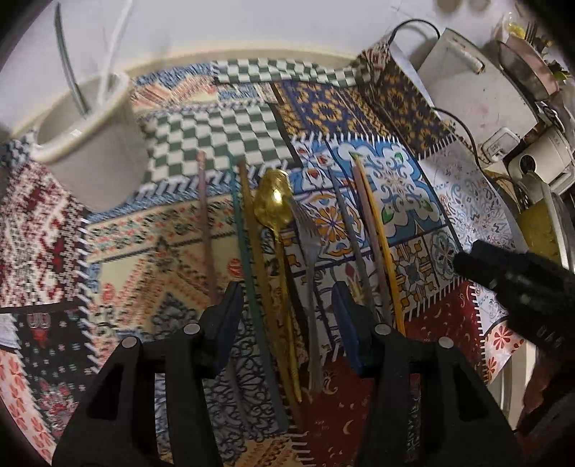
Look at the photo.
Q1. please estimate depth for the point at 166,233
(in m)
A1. 0.150 m

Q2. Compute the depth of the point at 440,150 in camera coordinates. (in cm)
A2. 22.5 cm

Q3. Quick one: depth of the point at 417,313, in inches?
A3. 6.6 in

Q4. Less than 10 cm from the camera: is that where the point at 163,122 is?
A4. No

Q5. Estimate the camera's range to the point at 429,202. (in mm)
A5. 228 mm

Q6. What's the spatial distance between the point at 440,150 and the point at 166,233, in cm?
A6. 32.1 cm

